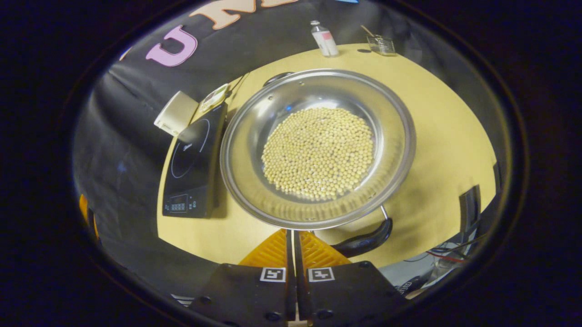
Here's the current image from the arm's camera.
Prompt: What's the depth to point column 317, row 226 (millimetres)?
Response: 128 mm

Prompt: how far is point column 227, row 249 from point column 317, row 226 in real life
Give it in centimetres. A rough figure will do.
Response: 23 cm

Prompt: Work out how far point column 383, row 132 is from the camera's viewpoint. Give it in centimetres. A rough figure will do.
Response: 17 cm

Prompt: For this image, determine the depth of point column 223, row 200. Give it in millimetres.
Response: 283 mm

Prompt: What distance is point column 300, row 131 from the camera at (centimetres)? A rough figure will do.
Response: 25 cm

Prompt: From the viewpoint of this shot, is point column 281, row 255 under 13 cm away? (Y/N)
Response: Y

